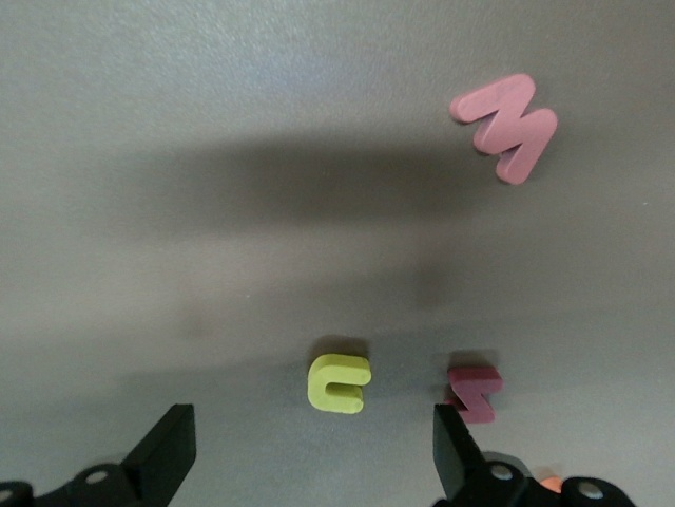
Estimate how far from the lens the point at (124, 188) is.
13.4 cm
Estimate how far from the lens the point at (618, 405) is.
18.8 cm
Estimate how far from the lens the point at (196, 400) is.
16.7 cm
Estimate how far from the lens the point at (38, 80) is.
12.1 cm
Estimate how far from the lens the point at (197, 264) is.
14.6 cm
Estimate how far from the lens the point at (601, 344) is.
17.5 cm
